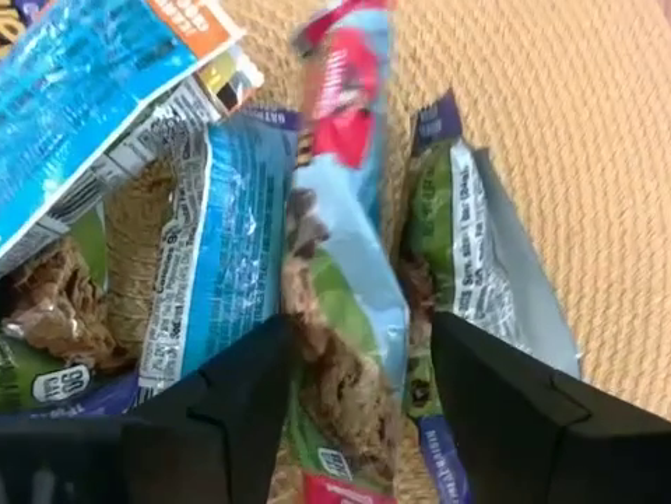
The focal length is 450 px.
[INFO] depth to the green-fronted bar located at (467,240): 11.1 cm.
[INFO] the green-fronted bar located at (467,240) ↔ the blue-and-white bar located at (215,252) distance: 6.0 cm.
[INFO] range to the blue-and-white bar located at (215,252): 10.4 cm.
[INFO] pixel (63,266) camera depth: 10.0 cm.
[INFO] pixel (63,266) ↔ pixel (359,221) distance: 6.8 cm.
